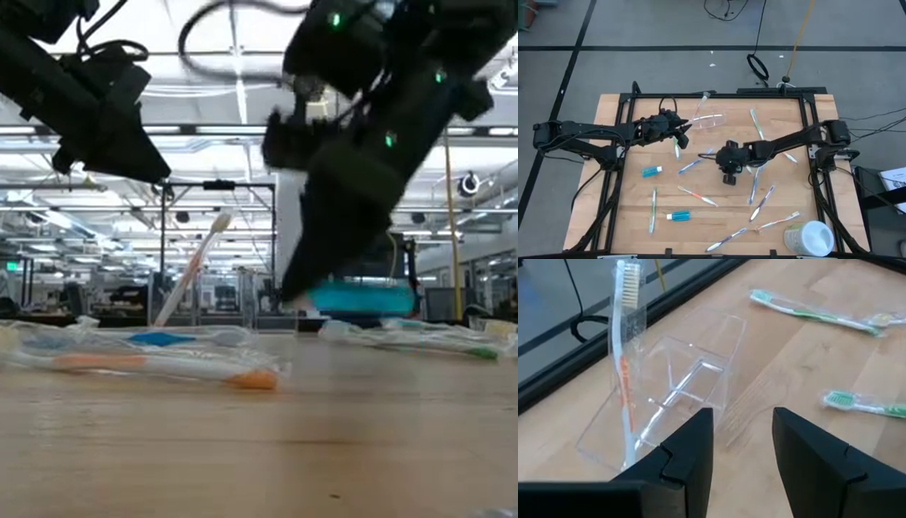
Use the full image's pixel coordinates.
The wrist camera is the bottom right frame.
lateral gap to the cup located at (678, 384) ... 50 millimeters to the left.
end effector to the cup located at (678, 384) axial ... 214 millimeters.
